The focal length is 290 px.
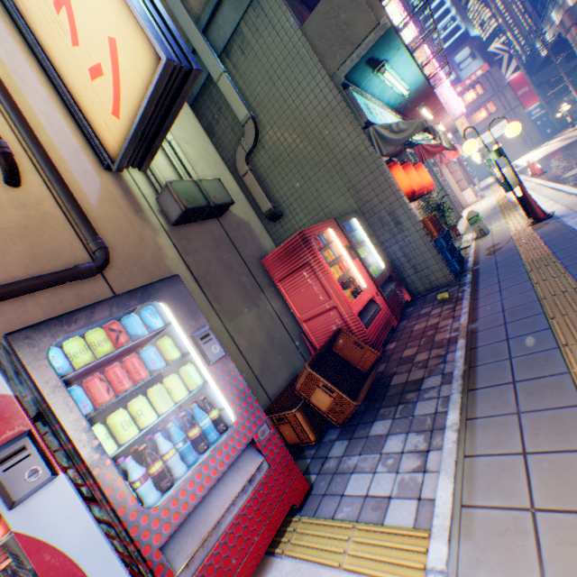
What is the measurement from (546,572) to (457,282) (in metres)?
4.64

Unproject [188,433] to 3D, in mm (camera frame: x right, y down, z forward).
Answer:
(-717, 1041, 2076)

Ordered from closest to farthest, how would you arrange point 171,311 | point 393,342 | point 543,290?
1. point 171,311
2. point 543,290
3. point 393,342

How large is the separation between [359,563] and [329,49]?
6.83 metres

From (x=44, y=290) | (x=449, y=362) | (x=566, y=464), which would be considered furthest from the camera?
(x=449, y=362)

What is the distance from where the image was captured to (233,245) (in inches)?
169

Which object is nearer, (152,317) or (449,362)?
(152,317)

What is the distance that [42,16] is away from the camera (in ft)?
9.54

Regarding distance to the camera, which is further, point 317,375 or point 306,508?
point 317,375

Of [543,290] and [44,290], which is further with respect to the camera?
[543,290]

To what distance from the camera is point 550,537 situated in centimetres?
124

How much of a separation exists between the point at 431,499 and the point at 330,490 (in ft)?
2.68

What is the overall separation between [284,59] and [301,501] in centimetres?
697

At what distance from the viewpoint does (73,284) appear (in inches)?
104

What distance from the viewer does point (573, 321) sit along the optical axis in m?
2.43

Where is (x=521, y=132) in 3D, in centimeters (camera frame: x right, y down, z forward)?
(3060, -2054, 3788)

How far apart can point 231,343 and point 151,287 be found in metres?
1.59

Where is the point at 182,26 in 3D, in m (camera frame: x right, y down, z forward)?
(-2.28, -5.65, 6.22)

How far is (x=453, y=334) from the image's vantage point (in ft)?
11.4

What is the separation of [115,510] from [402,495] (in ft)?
5.53

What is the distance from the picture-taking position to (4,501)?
1.27m

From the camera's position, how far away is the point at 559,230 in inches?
181

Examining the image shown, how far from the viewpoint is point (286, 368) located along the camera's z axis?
4.00 m
